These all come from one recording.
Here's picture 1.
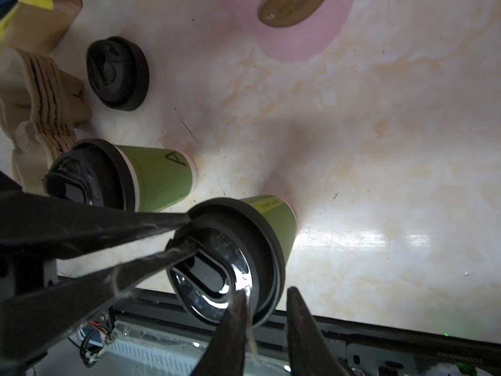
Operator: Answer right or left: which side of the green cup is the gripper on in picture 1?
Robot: right
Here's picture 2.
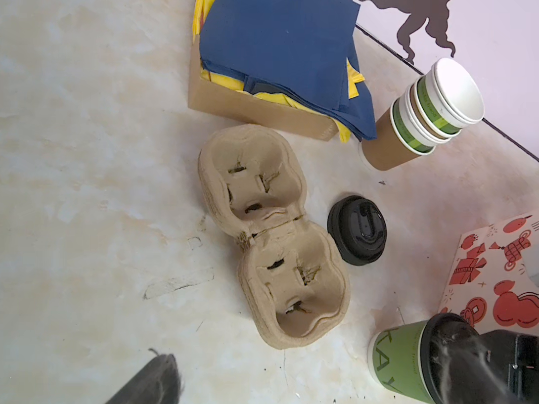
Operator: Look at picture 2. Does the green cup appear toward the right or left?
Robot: right
